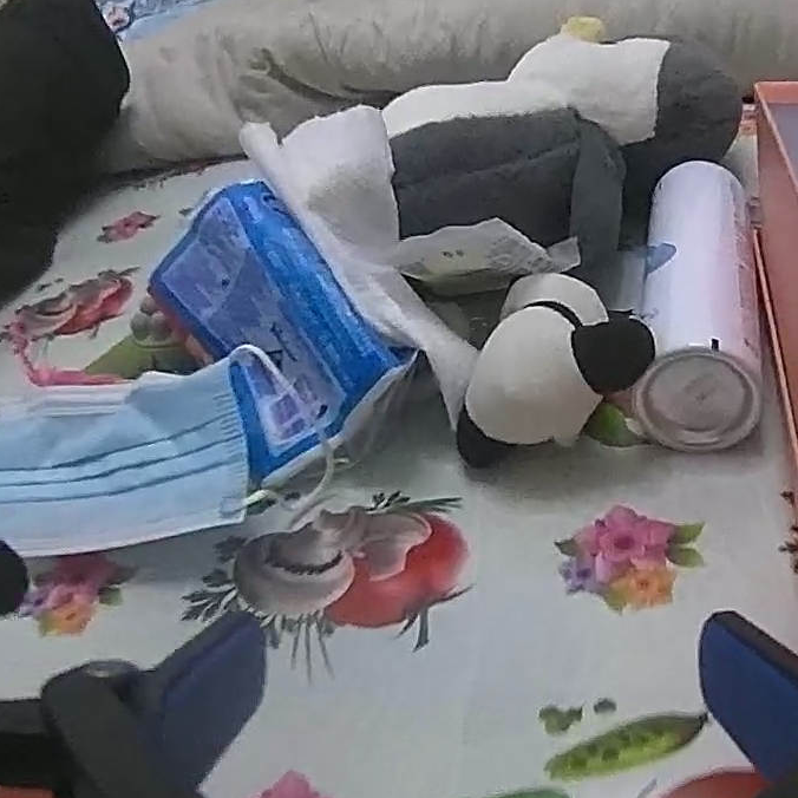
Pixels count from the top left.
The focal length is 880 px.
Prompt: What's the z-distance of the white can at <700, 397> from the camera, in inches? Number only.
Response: 14.9

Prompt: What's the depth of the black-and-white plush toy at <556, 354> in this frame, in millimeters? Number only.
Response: 362

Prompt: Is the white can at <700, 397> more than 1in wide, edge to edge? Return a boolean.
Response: True

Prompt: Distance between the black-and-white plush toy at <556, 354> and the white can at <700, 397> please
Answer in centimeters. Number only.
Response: 7.0

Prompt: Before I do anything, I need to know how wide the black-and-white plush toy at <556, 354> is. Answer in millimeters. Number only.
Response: 55

